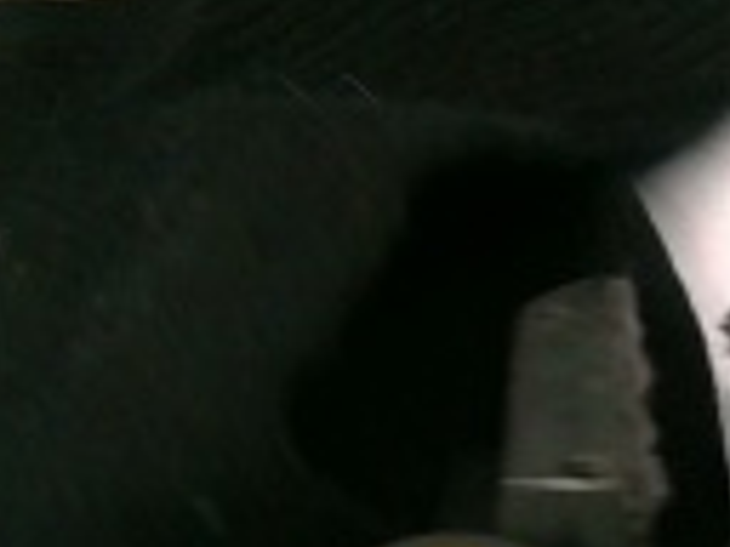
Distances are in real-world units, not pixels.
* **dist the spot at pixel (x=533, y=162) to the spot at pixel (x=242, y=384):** 3 cm
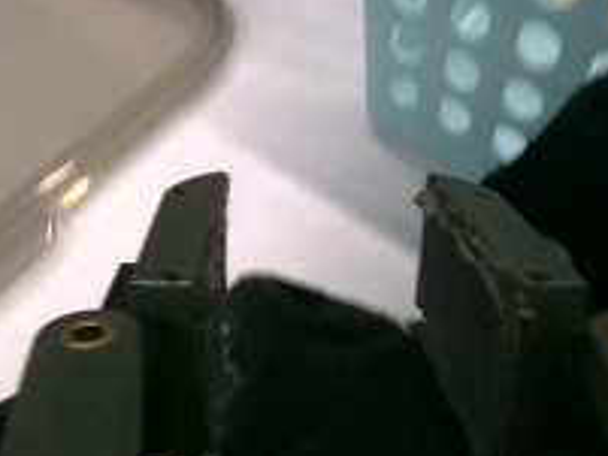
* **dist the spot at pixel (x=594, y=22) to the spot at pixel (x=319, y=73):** 10 cm
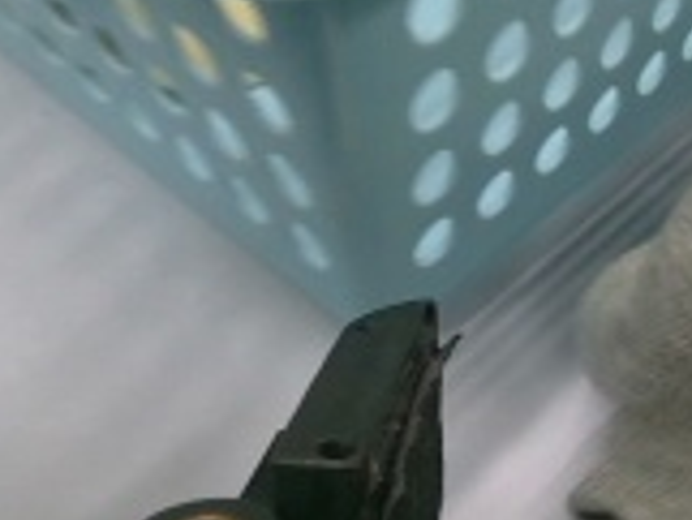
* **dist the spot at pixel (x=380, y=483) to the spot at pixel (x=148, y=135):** 12 cm
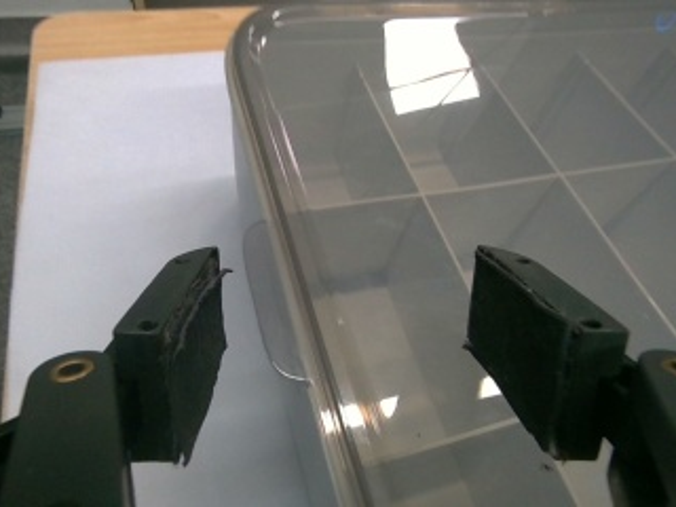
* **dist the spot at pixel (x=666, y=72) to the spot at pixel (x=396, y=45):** 15 cm
